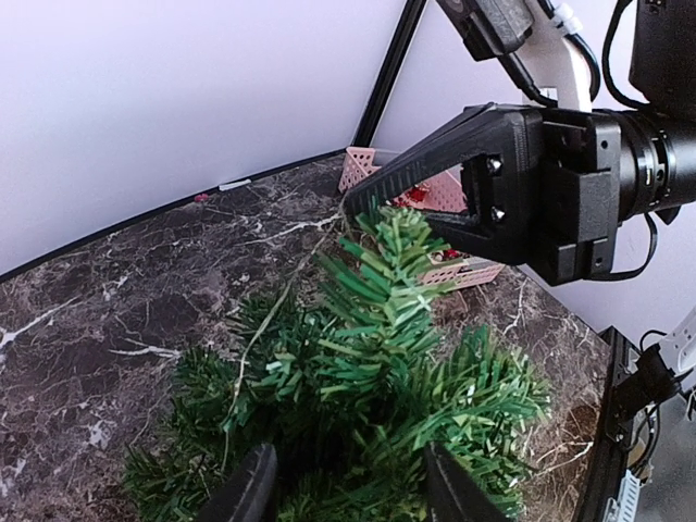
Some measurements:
The branches @ (370, 359) sit 0.113 m from the camera.
Looking through the camera, the spot at (94, 321) is about 0.355 m away.
The estimated distance from the spot at (312, 191) to the branches @ (370, 359) is 0.566 m.
The picture puts the spot at (536, 481) at a depth of 0.363 m.
Of the spot at (312, 191) and the spot at (454, 435), the more distant from the viewpoint is the spot at (312, 191).
Of the spot at (393, 132) and the spot at (108, 28), the camera is closer to the spot at (108, 28).
The distance between the lens and the spot at (243, 300) is 0.445 m.
Measured point to point, the spot at (108, 28) and the spot at (393, 132) are 0.664 m apart.
